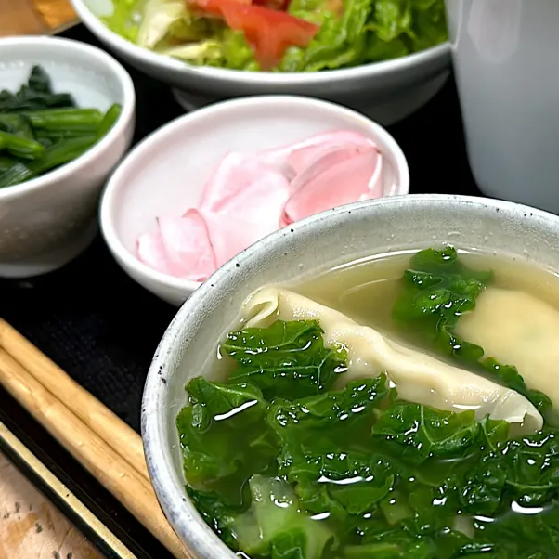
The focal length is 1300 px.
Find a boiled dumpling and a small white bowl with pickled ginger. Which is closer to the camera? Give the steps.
Boiled dumpling: pixel (396, 361), depth ≈ 28.5 cm
Small white bowl with pickled ginger: pixel (239, 185), depth ≈ 36.2 cm
Compare the depths: 28.5 < 36.2
Closer: boiled dumpling
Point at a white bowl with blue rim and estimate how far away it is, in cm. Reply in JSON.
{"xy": [221, 84], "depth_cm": 38.8}
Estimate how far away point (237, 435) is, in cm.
27.1
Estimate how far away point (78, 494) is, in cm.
31.0
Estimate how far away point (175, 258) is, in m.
0.340
